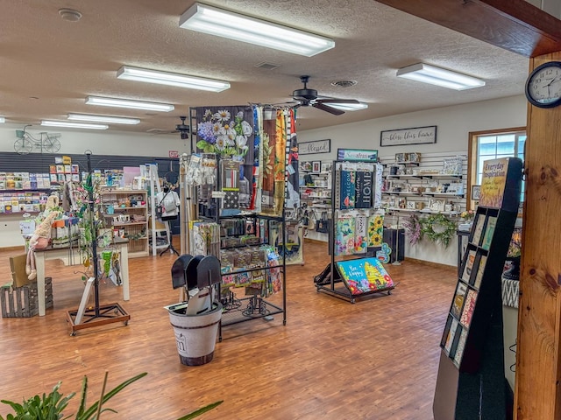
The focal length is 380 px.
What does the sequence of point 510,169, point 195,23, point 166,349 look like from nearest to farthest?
point 510,169, point 195,23, point 166,349

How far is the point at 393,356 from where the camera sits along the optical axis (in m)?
3.46

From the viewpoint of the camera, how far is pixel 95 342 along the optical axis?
148 inches

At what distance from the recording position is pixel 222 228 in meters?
4.08

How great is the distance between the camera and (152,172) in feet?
27.0

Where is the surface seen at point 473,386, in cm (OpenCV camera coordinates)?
(115, 105, 226)

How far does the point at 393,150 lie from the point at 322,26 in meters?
5.06

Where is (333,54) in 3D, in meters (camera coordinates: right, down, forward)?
(0.55, -1.61, 3.93)

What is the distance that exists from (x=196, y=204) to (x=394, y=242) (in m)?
4.63

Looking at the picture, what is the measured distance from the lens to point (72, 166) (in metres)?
9.34

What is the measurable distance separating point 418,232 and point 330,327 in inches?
150

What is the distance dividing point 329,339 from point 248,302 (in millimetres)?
1336

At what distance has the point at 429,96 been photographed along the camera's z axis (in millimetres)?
6016

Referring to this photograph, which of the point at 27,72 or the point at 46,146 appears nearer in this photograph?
the point at 27,72

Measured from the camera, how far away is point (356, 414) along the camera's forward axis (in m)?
2.60

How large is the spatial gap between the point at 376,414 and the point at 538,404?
987 mm

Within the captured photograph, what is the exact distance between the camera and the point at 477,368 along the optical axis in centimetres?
225

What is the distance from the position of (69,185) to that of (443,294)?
5.14m

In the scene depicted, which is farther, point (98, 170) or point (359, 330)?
point (98, 170)

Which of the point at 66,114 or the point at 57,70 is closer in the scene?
the point at 57,70

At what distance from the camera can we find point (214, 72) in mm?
4594

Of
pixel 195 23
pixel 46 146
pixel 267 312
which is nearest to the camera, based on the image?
pixel 195 23

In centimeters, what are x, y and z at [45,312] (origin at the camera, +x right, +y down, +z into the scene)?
(-282, 123, 455)
